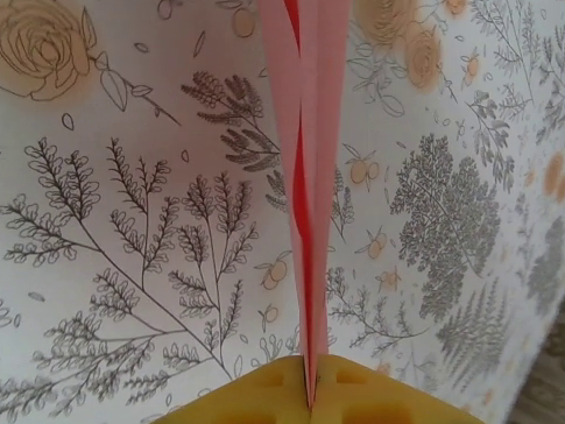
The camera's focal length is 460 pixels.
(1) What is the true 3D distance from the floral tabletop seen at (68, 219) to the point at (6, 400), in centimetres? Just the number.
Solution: 5.6
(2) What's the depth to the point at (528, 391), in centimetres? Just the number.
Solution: 55.5
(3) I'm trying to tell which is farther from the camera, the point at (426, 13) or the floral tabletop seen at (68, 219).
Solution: point at (426, 13)
